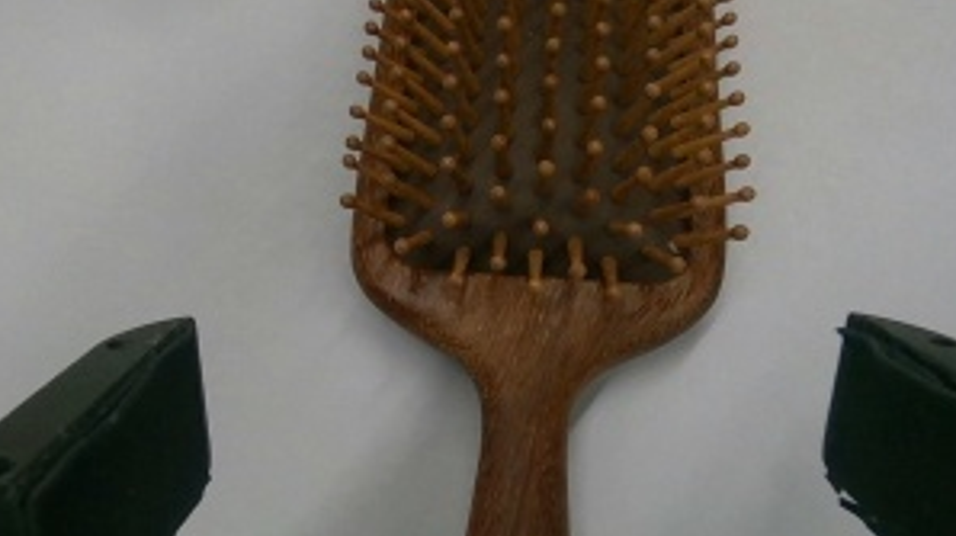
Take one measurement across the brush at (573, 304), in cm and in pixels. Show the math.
Physical span: about 6.9 cm
Edge pixels: (380, 304), (707, 304)
Span in pixels = 707 - 380 = 327 px
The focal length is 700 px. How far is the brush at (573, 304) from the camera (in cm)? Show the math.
Distance from the camera = focal length * physical span / span in pixels = 700 * 6.9 / 327 = 14.8 cm
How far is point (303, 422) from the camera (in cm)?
15.6
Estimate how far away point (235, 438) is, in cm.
15.5
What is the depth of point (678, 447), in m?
0.150
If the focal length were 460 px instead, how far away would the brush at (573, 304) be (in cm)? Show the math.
Distance from the camera = focal length * physical span / span in pixels = 460 * 6.9 / 327 = 9.7 cm
